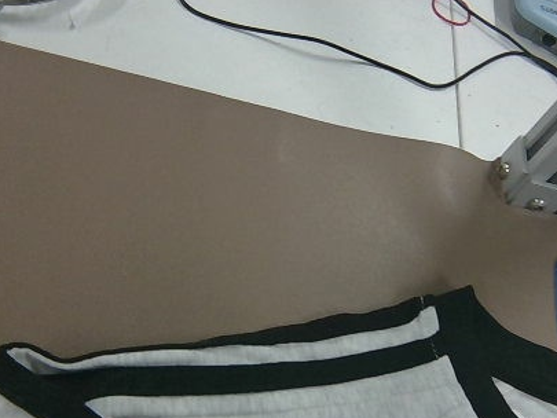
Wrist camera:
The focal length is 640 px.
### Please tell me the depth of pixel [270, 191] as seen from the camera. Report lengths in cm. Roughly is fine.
31

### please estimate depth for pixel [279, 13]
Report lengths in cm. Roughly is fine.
55

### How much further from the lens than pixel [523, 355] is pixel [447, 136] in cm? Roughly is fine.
22

